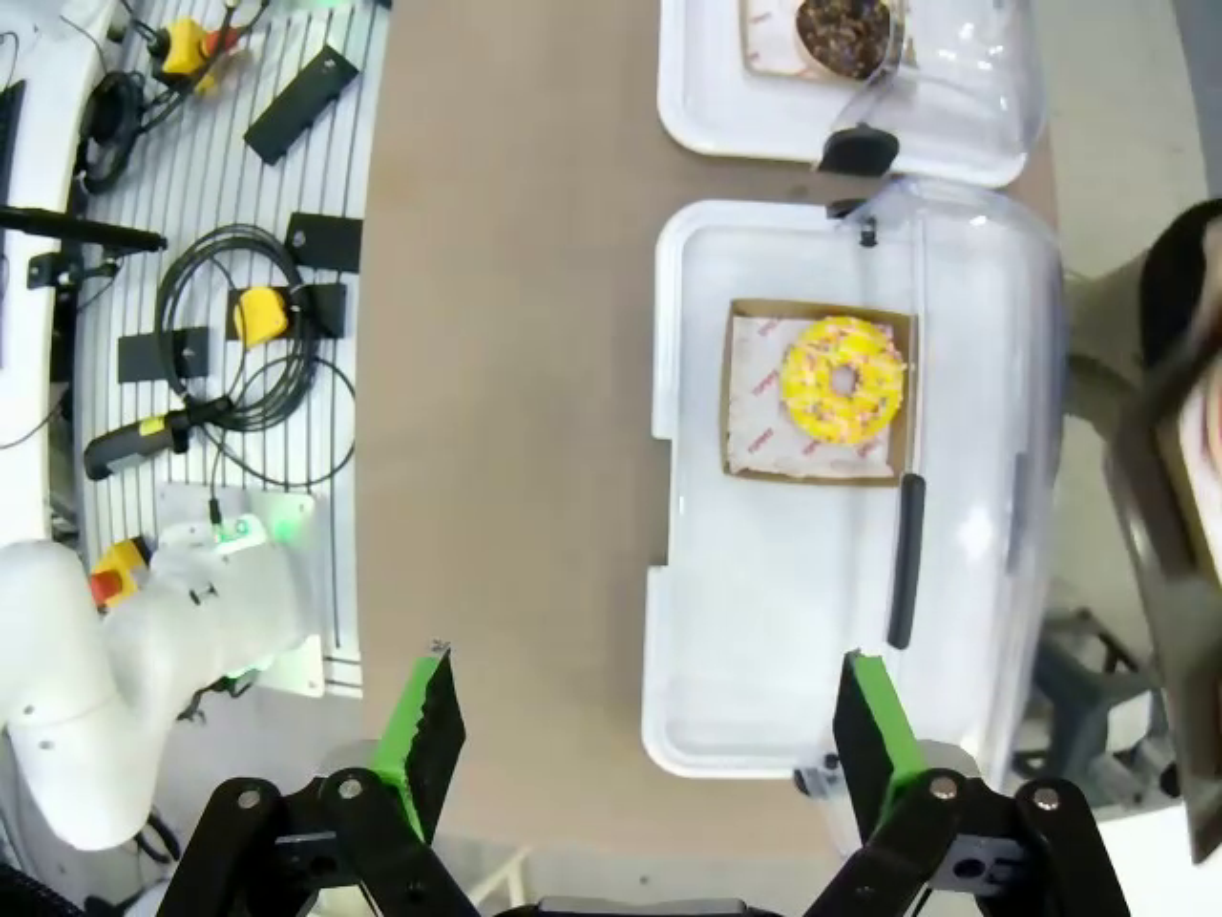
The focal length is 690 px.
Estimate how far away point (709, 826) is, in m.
0.579
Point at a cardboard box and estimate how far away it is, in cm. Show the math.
Location: (778, 310)
Endpoints: (814, 481), (824, 304)
Size in pixels = sqrt((824 - 814)^2 + (481 - 304)^2) = 177 px
Physical size ≈ 13.3 cm
Distance = focal length * physical size / size in pixels = 690 * 13.3 / 177 = 51.8 cm
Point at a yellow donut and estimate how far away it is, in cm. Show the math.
Location: (842, 373)
Endpoints: (842, 318), (842, 444)
Size in pixels = 444 - 318 = 126 px
Physical size ≈ 9.3 cm
Distance = focal length * physical size / size in pixels = 690 * 9.3 / 126 = 50.9 cm
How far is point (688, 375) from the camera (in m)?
0.517
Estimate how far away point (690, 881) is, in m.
1.492
